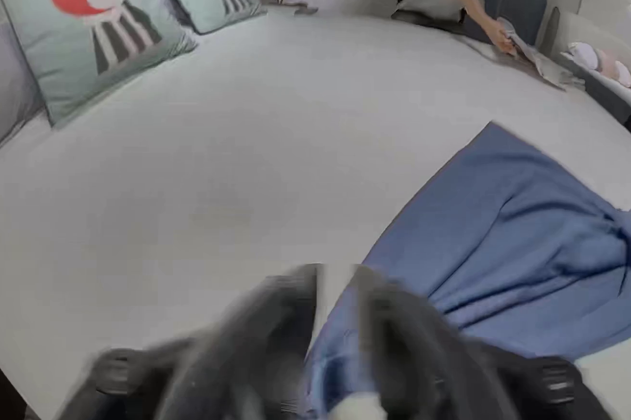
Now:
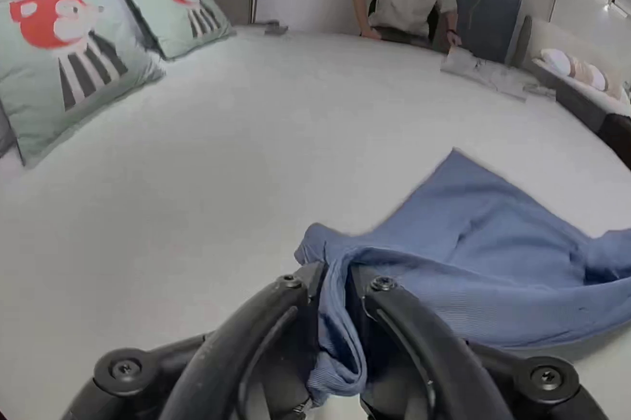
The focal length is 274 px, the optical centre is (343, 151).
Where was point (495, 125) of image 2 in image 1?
[528, 107]
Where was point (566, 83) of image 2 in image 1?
[593, 77]
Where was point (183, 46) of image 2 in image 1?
[215, 21]
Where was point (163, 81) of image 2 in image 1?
[197, 53]
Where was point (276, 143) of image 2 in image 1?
[317, 109]
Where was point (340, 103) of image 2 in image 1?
[377, 76]
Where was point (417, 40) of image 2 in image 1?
[447, 26]
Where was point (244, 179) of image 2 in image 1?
[286, 140]
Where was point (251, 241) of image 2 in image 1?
[295, 199]
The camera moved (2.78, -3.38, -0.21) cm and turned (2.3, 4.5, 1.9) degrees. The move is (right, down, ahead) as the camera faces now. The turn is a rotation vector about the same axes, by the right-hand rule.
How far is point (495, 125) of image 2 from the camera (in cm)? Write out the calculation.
Same point in image 1: (528, 107)
Lens distortion: too large to triangulate
Depth by eye: about 59.0 cm
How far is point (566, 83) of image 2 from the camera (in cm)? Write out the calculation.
Same point in image 1: (593, 77)
Lens distortion: too large to triangulate
Depth by eye: about 177.8 cm
